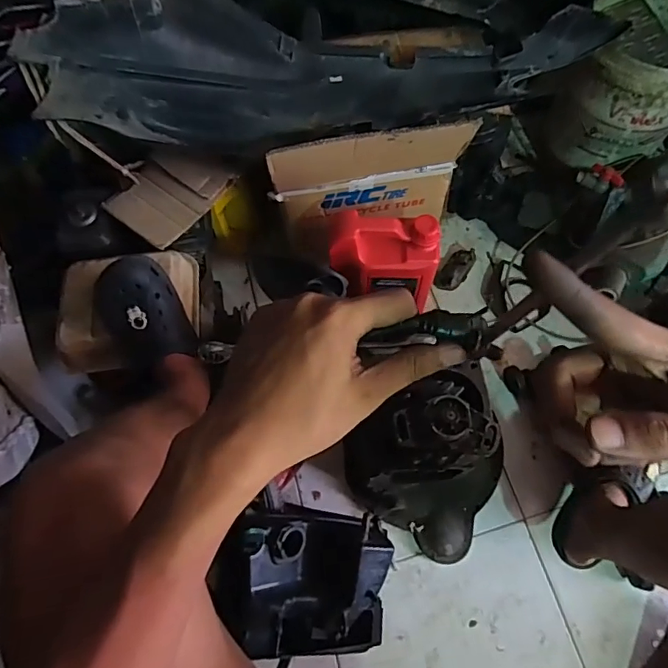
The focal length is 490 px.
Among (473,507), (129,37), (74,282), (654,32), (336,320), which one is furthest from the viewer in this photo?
(654,32)

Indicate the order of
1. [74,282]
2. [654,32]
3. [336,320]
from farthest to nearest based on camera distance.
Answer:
[654,32] → [74,282] → [336,320]

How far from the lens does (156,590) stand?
9.69 inches

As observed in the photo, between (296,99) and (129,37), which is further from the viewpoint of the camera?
(296,99)

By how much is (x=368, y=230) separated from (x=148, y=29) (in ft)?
1.477

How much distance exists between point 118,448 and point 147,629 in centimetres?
15.7

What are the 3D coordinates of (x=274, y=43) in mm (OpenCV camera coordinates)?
(-104, -508, 834)

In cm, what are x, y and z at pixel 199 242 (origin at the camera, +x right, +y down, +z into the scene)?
(-25.2, -17.2, 91.9)

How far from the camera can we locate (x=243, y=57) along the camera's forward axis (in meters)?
0.819

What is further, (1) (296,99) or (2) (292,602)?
(1) (296,99)

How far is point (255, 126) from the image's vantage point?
30.60 inches

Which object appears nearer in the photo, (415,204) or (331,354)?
(331,354)

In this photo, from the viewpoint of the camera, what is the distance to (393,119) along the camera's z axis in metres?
0.889

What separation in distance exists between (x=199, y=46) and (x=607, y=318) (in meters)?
0.812

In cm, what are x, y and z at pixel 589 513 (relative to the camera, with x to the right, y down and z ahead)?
(39.3, 27.5, 75.1)

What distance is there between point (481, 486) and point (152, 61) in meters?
0.935

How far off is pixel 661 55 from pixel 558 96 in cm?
24.5

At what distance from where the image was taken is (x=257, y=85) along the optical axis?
2.733 feet

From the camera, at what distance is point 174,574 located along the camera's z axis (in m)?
0.249

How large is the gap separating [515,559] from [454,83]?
0.921 metres

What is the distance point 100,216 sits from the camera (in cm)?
89.9

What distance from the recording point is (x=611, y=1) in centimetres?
111.1

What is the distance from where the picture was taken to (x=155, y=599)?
246 mm
